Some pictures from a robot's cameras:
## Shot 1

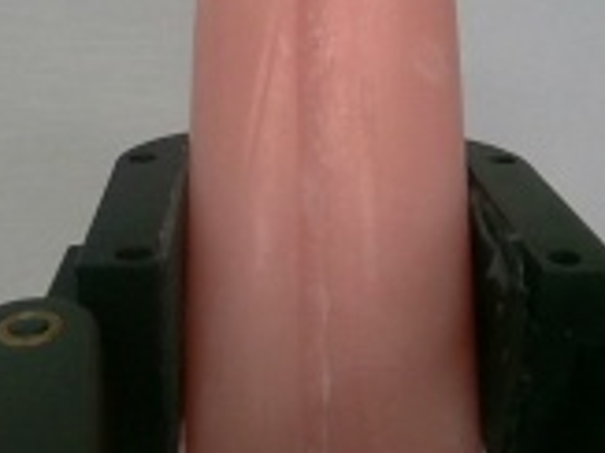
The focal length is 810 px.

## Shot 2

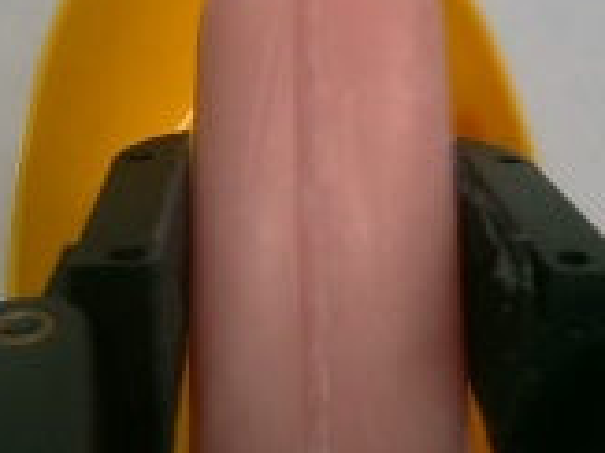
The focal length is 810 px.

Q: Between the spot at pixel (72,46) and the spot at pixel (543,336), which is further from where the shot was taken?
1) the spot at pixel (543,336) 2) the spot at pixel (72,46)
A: 2) the spot at pixel (72,46)
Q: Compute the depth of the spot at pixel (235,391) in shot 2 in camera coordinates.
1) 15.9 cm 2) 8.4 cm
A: 2) 8.4 cm
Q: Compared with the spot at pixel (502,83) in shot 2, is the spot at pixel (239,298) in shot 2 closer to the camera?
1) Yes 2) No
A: 1) Yes
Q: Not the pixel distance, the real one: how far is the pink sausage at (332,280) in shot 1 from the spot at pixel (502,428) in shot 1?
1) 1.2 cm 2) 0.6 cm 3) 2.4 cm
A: 3) 2.4 cm
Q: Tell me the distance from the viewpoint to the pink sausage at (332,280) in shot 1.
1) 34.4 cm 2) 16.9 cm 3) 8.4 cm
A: 3) 8.4 cm
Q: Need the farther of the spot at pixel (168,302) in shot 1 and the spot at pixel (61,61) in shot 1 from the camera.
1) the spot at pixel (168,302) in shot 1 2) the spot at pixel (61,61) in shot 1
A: 2) the spot at pixel (61,61) in shot 1
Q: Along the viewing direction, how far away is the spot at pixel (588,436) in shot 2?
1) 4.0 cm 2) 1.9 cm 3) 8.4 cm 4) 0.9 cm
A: 3) 8.4 cm
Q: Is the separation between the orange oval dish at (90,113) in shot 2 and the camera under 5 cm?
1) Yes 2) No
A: 2) No
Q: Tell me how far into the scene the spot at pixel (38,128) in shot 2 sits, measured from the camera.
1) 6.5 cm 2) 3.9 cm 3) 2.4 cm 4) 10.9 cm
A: 4) 10.9 cm
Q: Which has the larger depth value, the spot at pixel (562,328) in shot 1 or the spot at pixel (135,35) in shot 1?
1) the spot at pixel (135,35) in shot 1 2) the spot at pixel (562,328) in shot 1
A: 1) the spot at pixel (135,35) in shot 1
